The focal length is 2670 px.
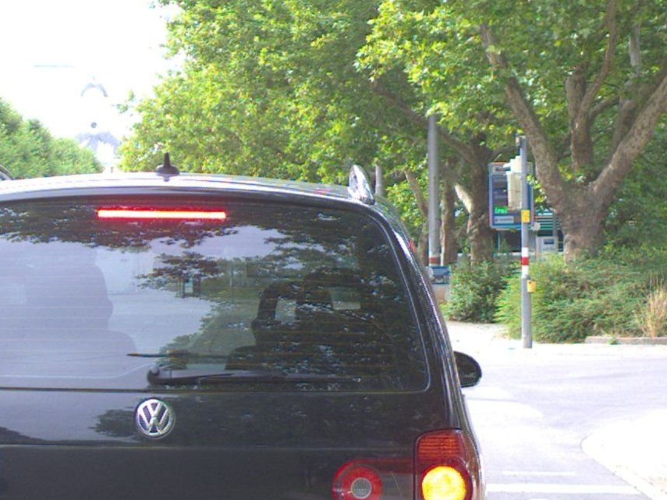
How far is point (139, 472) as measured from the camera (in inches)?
254

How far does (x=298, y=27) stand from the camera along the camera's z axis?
62735mm

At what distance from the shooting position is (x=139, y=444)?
6.44 m

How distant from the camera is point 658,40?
4913 centimetres

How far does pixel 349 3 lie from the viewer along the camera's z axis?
60.7 metres

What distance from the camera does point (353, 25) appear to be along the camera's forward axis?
63.4 metres

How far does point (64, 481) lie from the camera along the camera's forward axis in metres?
6.50

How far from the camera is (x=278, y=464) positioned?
648cm
